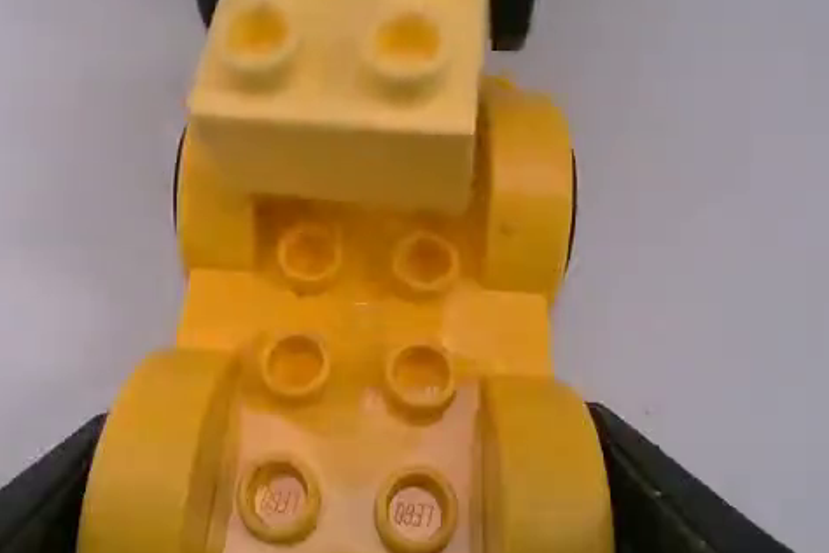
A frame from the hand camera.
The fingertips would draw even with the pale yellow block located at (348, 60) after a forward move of 7 mm.
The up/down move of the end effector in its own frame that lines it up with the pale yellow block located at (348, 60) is 52 mm up.
